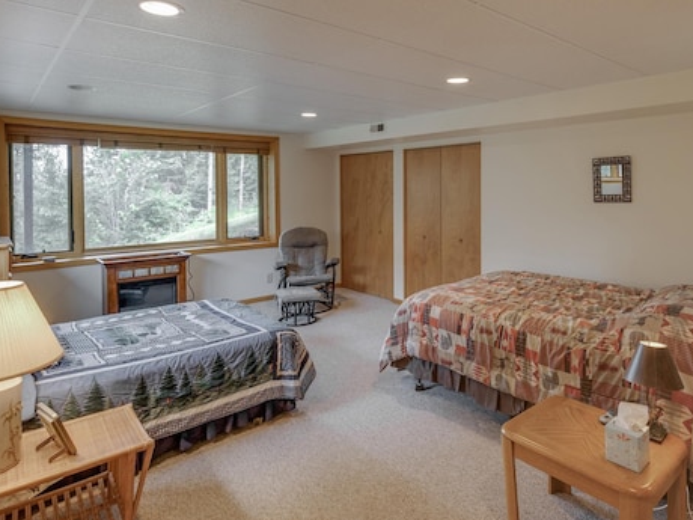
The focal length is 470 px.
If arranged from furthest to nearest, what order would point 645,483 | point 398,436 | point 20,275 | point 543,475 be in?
point 20,275 > point 398,436 > point 543,475 > point 645,483

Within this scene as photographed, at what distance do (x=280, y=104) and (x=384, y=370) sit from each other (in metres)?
2.49

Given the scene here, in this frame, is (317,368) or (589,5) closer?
(589,5)

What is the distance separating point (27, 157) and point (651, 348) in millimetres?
5593

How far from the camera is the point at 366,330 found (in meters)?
5.11

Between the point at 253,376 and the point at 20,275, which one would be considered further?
the point at 20,275

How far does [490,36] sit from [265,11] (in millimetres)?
1107

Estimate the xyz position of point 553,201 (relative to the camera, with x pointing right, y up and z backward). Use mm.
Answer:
(1983, 564, -4374)

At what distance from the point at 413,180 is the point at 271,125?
6.07 ft

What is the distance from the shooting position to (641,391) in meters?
2.28

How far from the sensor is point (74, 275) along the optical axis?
513 cm

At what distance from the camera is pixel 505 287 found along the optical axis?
12.2 ft

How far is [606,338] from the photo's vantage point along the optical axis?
250 centimetres

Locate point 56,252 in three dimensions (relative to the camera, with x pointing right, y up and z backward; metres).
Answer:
(-3.03, 0.09, -5.20)

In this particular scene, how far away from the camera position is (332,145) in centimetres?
617

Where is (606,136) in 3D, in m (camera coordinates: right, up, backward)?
(2.26, 1.07, -3.91)

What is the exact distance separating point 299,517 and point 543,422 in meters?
1.18

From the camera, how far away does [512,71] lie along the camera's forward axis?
2963 mm

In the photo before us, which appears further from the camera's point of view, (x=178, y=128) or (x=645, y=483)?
(x=178, y=128)

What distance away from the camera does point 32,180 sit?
5.01 meters

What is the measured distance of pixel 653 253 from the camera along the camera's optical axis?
3727mm

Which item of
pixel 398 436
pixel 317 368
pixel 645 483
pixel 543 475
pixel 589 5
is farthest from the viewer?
pixel 317 368

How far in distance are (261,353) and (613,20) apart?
2667mm
